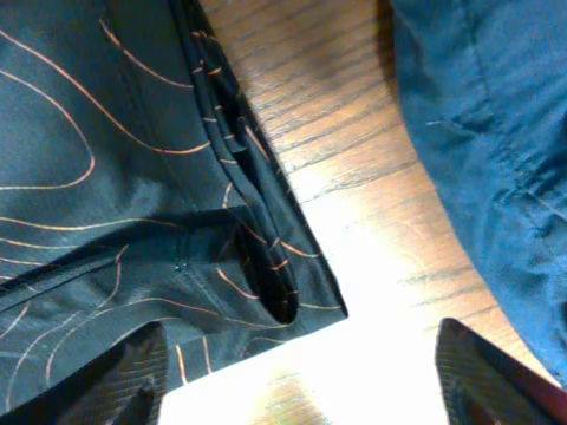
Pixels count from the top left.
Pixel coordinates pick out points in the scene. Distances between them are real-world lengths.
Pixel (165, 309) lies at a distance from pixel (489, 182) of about 13.3 cm.
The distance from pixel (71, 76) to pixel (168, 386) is 13.9 cm.
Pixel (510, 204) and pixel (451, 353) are 6.6 cm apart.
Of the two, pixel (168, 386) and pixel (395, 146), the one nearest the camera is pixel (395, 146).
